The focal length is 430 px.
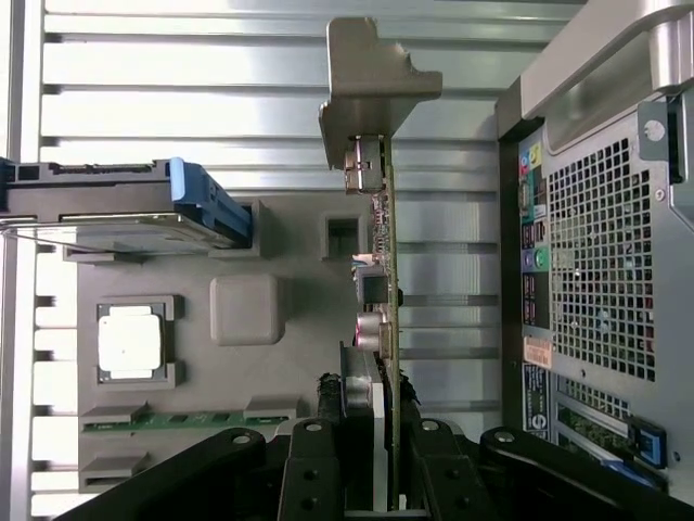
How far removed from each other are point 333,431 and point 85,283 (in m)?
0.272

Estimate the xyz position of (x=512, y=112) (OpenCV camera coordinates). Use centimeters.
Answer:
(11.3, -10.4, 28.8)

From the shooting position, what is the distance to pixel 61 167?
6.47 inches

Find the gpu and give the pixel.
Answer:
(387, 271)

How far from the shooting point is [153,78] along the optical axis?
1.066 ft

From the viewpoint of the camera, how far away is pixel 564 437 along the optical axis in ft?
0.928

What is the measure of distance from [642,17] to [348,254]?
204mm

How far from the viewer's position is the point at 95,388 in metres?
0.294

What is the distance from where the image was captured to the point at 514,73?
1.081 ft

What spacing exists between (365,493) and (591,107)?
8.99 inches

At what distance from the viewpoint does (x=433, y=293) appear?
32.1 centimetres

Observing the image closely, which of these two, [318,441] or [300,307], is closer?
[318,441]

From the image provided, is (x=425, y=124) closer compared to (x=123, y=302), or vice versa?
(x=123, y=302)

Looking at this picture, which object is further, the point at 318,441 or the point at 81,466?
the point at 81,466

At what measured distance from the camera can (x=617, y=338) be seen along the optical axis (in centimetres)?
20.4

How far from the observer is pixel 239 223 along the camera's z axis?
0.808 feet

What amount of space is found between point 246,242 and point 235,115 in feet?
0.375

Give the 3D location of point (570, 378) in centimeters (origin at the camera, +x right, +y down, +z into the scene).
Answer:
(12.9, 6.5, 24.3)
